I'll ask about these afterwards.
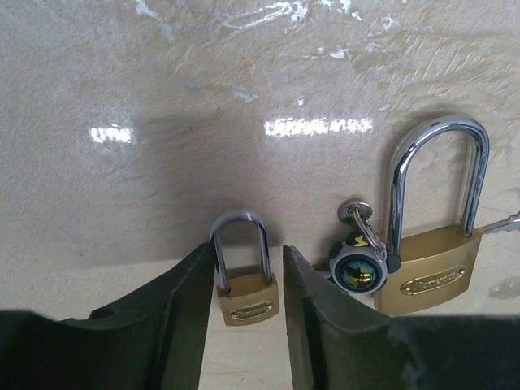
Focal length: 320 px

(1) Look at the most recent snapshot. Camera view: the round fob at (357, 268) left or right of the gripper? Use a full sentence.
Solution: Measured against the claw, the round fob at (357, 268) lies right.
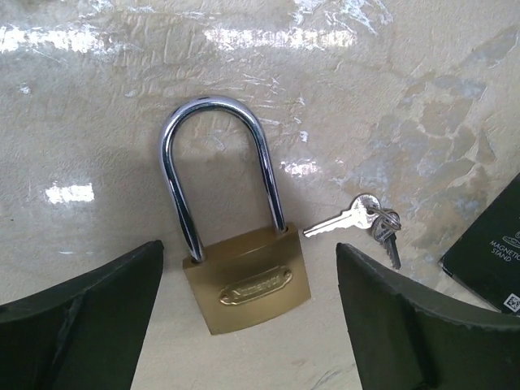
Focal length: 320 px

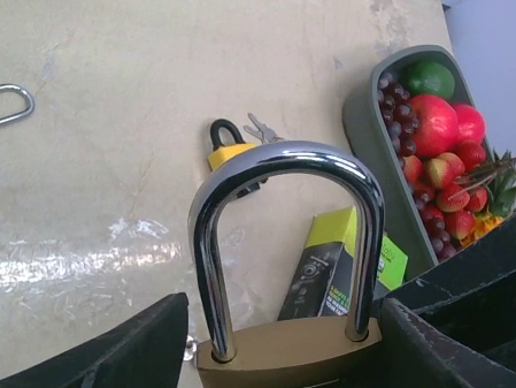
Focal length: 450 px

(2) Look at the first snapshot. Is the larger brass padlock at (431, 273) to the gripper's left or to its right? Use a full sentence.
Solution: With the gripper as reference, the larger brass padlock at (431, 273) sits to the right.
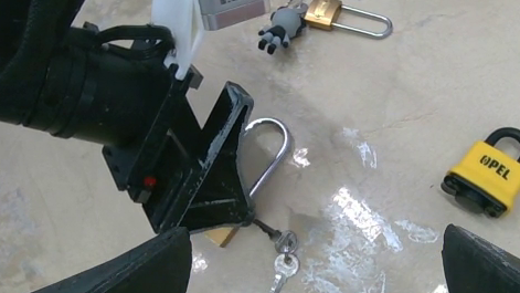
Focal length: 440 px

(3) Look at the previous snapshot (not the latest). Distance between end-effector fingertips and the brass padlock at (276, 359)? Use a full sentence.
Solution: The distance separating the brass padlock at (276, 359) from the fingertips is 2.0 cm.
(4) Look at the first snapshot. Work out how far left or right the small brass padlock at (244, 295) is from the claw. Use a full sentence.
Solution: The lateral move that lines the hand up with the small brass padlock at (244, 295) is 0.2 cm to the left.
